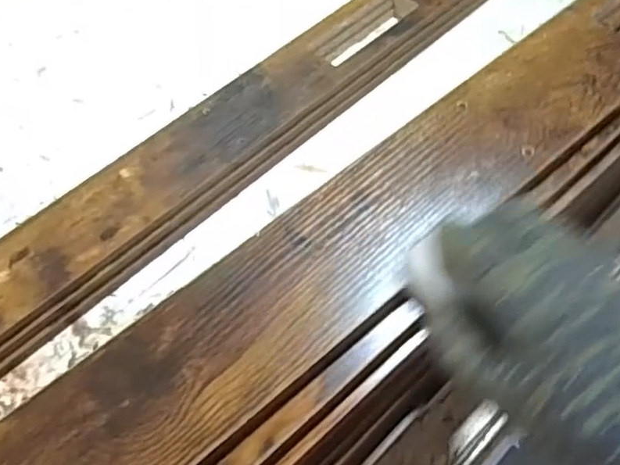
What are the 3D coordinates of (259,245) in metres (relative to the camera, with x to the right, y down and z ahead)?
(-0.028, 0.007, 0.366)

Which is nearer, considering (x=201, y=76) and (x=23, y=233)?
(x=23, y=233)

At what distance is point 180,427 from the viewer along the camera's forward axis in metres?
0.314

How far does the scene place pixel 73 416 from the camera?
0.325 meters

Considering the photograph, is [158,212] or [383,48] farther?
[383,48]

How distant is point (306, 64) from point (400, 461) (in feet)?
1.281

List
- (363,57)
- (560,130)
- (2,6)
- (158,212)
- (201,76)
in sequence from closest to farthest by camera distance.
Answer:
(560,130) < (158,212) < (363,57) < (201,76) < (2,6)

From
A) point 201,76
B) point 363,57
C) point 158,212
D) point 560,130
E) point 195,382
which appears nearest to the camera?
point 195,382

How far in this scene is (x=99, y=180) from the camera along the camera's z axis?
59.0cm

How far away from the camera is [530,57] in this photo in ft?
1.369

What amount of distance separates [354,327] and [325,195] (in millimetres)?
86

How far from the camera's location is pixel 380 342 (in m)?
0.336

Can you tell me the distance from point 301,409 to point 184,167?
12.47 inches

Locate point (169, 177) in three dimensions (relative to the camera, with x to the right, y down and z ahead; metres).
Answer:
(-0.125, -0.051, 0.575)

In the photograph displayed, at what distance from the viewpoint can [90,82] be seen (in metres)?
0.719

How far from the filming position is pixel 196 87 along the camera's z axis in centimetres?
70.9

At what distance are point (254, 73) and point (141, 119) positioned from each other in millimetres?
139

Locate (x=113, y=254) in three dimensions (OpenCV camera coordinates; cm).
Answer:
(-16.4, 1.7, 54.6)

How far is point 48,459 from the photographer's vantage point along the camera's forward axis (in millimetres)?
317

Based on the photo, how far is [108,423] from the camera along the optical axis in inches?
12.62

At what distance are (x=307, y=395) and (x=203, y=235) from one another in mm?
290

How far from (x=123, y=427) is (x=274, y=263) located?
11.0 cm

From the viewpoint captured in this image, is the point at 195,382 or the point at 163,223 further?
the point at 163,223
